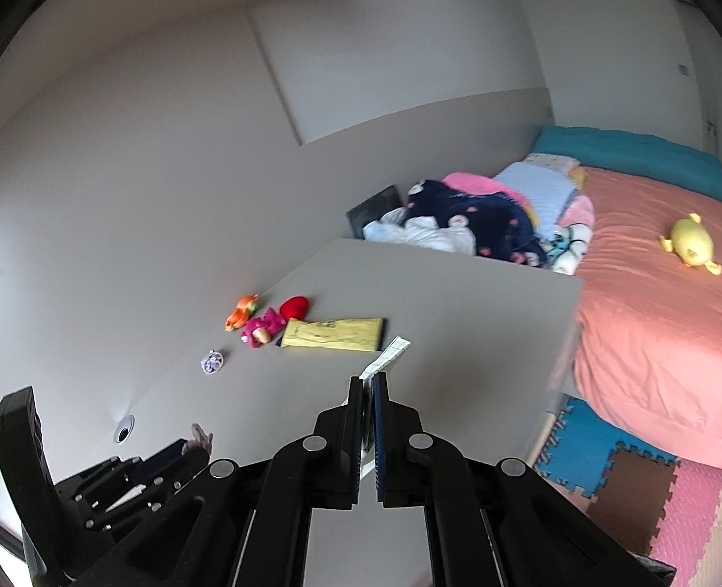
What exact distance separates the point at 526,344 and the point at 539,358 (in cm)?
2.3

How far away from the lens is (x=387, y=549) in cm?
16.0

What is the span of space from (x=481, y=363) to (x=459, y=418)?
6.5 cm

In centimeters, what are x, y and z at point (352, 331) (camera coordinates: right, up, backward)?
(-1.1, -4.6, -35.8)

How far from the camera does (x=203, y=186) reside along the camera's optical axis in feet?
1.409

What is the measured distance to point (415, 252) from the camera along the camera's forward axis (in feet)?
1.609

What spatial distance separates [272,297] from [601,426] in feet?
3.580

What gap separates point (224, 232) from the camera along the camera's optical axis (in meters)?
0.477

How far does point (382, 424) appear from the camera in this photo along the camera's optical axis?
0.087 m

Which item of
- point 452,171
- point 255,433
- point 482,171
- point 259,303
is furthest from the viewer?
point 482,171

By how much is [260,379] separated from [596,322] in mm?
751

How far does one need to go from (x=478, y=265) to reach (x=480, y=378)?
19.4 centimetres

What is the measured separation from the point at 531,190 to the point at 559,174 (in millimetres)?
247

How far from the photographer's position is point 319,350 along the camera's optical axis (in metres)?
0.369

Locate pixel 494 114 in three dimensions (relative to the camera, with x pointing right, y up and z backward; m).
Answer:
(0.569, 0.789, -1.030)

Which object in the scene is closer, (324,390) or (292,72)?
(324,390)

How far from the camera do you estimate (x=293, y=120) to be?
1.655ft

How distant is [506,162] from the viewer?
1184 mm

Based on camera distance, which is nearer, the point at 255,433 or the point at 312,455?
the point at 312,455

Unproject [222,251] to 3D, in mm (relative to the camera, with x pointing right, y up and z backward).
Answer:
(-245, 77, -484)

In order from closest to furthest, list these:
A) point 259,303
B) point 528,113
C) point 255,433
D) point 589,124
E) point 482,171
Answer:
point 255,433, point 259,303, point 482,171, point 528,113, point 589,124

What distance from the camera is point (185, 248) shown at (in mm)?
435

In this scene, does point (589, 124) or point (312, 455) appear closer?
point (312, 455)
